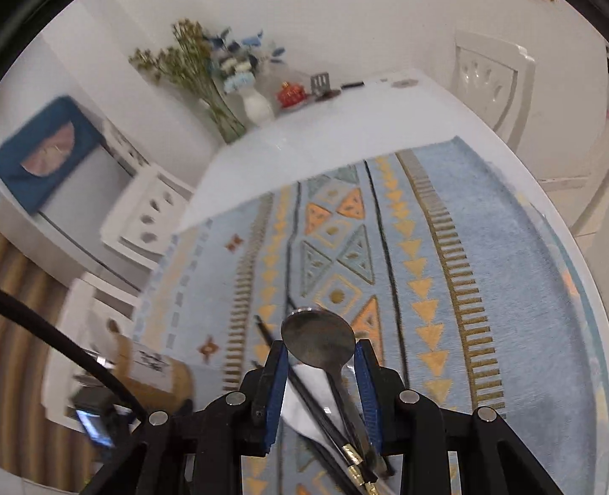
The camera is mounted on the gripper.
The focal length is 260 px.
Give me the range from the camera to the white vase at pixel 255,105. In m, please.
Roughly 0.801 metres

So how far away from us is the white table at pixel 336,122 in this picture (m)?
Roughly 0.625 metres

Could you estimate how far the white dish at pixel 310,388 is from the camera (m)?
Roughly 0.234 metres

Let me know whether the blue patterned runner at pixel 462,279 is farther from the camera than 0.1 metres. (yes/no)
Yes

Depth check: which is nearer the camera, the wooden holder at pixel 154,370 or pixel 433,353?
Pixel 433,353

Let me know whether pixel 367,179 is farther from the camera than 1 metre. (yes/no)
No

